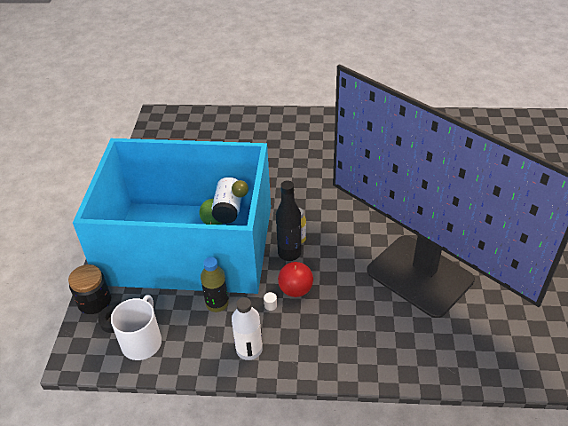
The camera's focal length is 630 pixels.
the mug at (x=135, y=320) depth from viewpoint ... 1.43 m
the cap at (x=270, y=301) depth from viewpoint ... 1.46 m
the bottle at (x=247, y=330) depth from viewpoint ... 1.31 m
pixel (x=11, y=340) depth from viewpoint ... 2.22 m
pixel (x=84, y=217) depth from viewpoint ... 1.43 m
